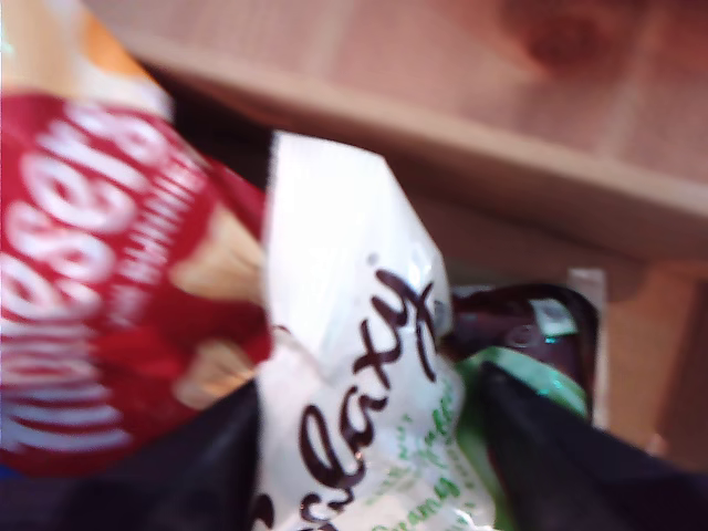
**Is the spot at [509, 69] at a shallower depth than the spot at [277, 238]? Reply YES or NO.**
NO

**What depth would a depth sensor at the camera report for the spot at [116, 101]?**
The depth at the spot at [116, 101] is 96 mm.

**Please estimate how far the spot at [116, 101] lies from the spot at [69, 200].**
The vector from the spot at [116, 101] to the spot at [69, 200] has a length of 21 mm.

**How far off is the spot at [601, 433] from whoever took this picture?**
Along the camera's viewing axis, the spot at [601, 433] is 92 mm out.

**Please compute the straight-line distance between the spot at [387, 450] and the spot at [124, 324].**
The spot at [387, 450] and the spot at [124, 324] sit about 62 mm from each other.

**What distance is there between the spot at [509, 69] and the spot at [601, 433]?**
The distance of the spot at [509, 69] from the spot at [601, 433] is about 122 mm.

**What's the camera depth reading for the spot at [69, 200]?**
The distance from the camera to the spot at [69, 200] is 93 mm.

